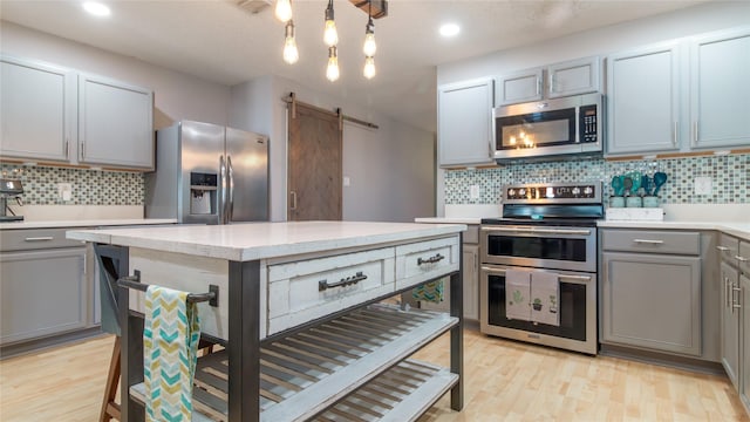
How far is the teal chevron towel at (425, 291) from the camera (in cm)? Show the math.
Edge pixels: (412, 296), (444, 288)
Physical size ≈ 18.3 cm
Size in the image = √((444 − 412)² + (296 − 288)²) = 33 px
Focal length ≈ 380 px
Distance = focal length × physical size / size in the image = 380 × 18.3 / 33 = 210.7 cm
